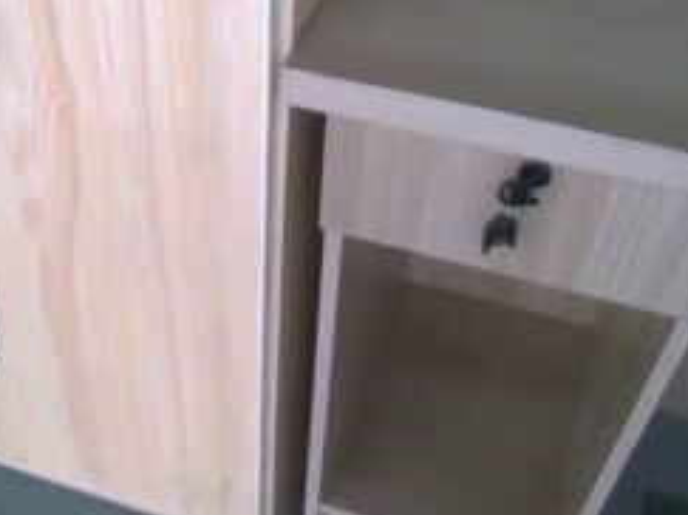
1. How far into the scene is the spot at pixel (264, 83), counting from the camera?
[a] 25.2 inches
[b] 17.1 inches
a
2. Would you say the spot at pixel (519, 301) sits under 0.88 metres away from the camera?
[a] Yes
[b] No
b
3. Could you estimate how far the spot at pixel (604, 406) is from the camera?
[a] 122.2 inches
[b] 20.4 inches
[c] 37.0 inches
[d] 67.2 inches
c
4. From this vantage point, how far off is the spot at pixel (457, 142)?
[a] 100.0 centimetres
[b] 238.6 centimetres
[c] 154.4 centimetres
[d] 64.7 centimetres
d
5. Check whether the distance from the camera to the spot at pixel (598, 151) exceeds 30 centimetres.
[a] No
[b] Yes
b
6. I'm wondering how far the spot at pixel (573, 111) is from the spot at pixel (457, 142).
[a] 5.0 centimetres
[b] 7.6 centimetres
b
